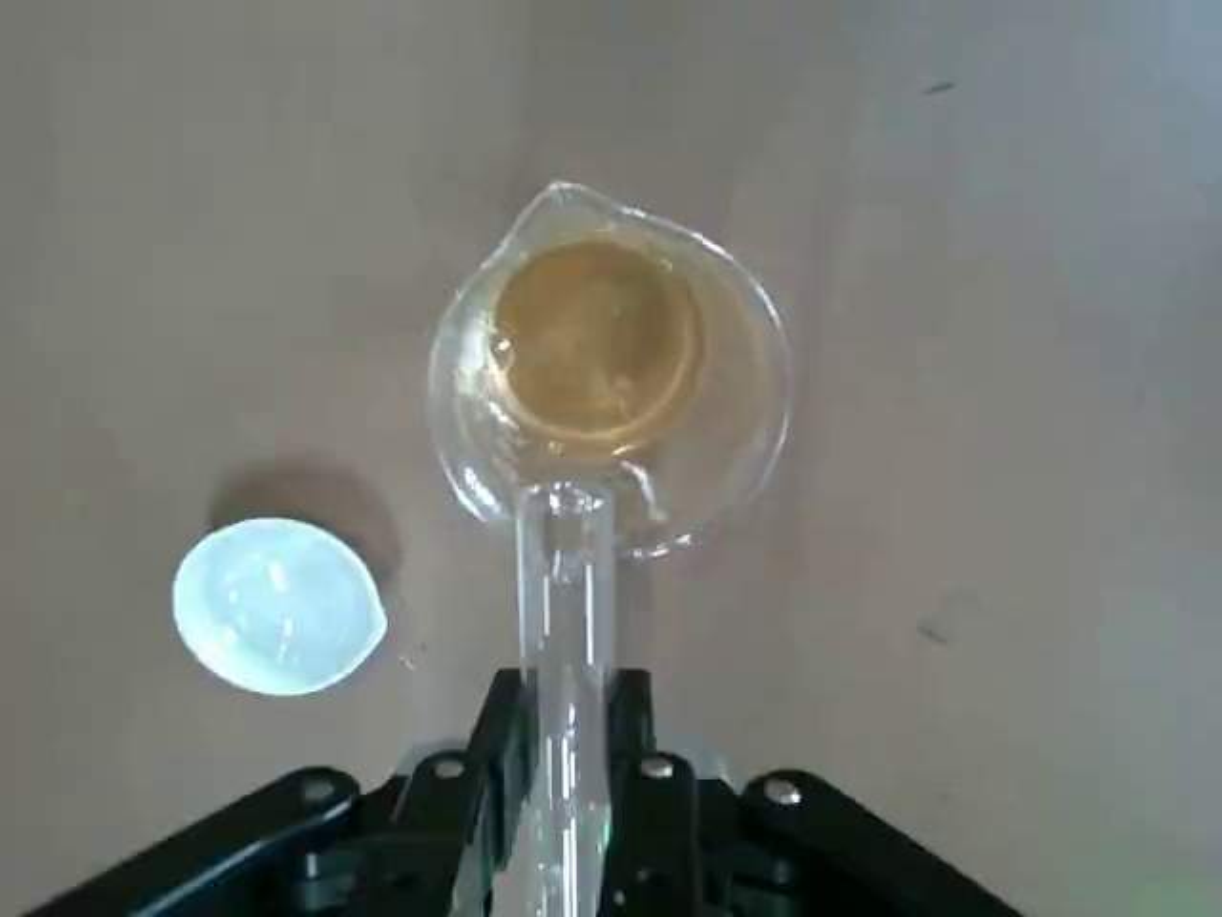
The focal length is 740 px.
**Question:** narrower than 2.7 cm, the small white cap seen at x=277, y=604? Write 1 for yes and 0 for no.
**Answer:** 0

